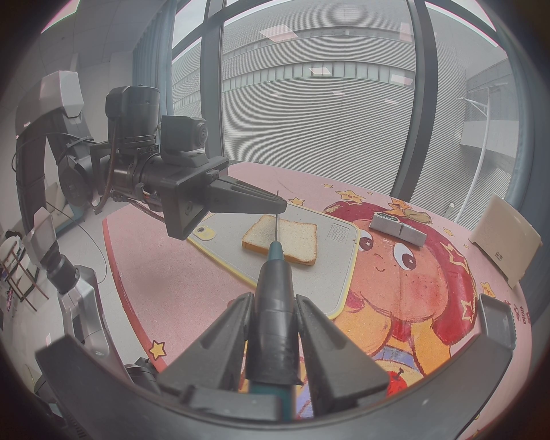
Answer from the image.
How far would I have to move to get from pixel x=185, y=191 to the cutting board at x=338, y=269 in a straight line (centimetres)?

18.9 centimetres

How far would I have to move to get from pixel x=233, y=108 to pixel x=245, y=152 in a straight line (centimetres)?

38.9 centimetres

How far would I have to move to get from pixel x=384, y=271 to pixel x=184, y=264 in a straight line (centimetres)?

27.9 centimetres

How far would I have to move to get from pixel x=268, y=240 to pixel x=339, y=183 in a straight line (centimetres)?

37.4 centimetres

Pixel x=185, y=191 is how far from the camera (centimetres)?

9.7 centimetres

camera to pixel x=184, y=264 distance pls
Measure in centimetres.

18.1 centimetres

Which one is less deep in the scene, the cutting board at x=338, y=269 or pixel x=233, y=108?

The cutting board at x=338, y=269

